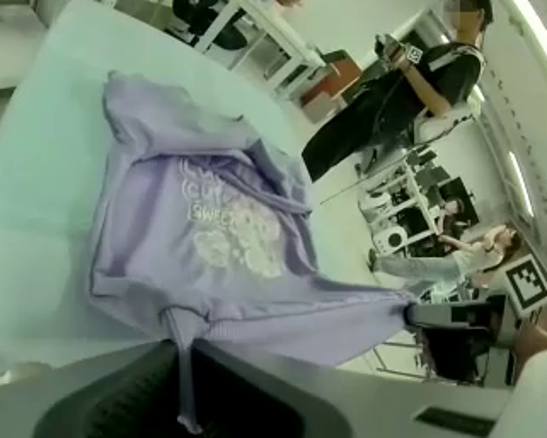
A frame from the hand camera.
Prompt: Of the spot at pixel (40, 263) and the spot at pixel (326, 87), which one is farther from the camera?
Response: The spot at pixel (326, 87)

Prompt: I want to know how far the spot at pixel (103, 316) is from the camera. [cm]
Response: ~17.0 cm

Prompt: Which one's nearer, the spot at pixel (40, 28) or the spot at pixel (84, 174)?
Response: The spot at pixel (84, 174)

Prompt: Which has the larger distance to the camera, the spot at pixel (186, 276) or the spot at pixel (89, 9)?
Response: The spot at pixel (89, 9)

